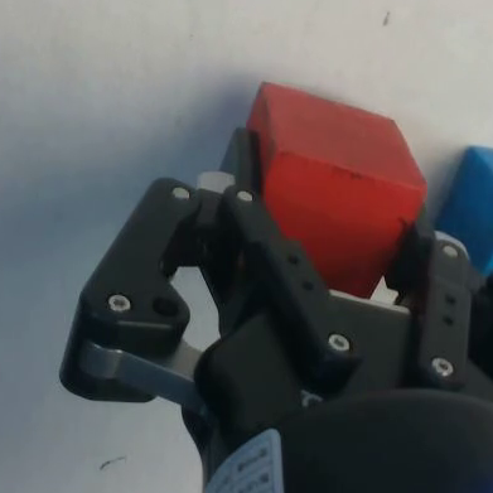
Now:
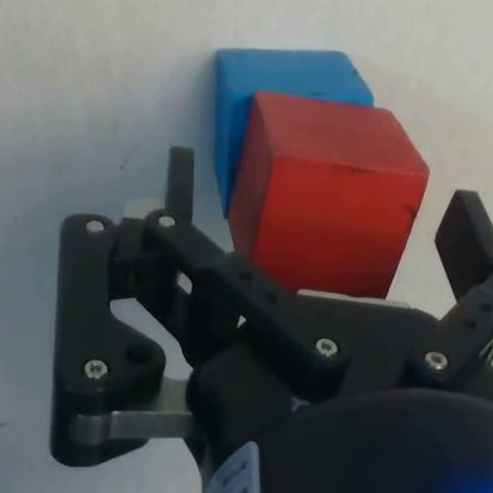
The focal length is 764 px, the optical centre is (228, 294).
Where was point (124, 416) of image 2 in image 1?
moved
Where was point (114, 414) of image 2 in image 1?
moved
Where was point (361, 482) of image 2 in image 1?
on the gripper
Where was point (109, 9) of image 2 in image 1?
[383, 90]
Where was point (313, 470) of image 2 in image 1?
on the gripper
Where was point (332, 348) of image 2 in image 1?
moved
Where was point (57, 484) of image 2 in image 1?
out of view
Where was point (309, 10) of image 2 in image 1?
out of view
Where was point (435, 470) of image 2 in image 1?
on the gripper
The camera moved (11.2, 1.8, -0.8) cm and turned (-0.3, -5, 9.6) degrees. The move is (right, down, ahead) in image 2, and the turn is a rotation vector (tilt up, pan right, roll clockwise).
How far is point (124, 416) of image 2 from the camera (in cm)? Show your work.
Match in image 1: it moved, so can't triangulate
Depth: about 14.6 cm
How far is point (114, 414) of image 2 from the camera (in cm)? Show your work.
Match in image 1: it moved, so can't triangulate
Depth: about 14.5 cm
